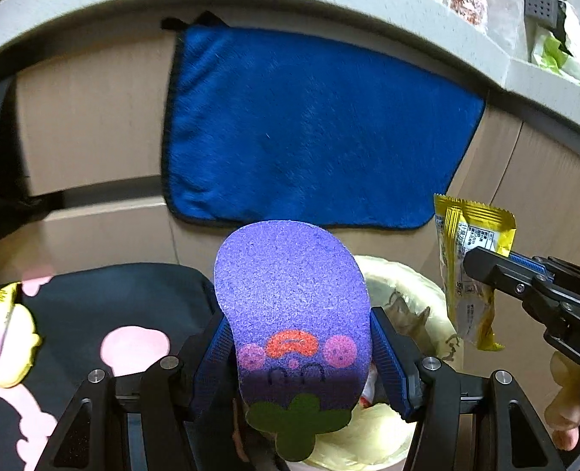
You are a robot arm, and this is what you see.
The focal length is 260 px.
Compared to pixel (116,280), how much farther from the lens is pixel (431,277)?
Options: 121 millimeters | 313 millimeters | 75 millimeters | 195 millimeters
195 millimeters
Compared to pixel (247,379), how much farther from the lens is pixel (439,176)?
Options: 219 millimeters | 350 millimeters
219 millimeters
Compared to pixel (252,302), how much farther from the lens is pixel (416,229)?
Options: 271 millimeters | 158 millimeters | 92 millimeters
271 millimeters
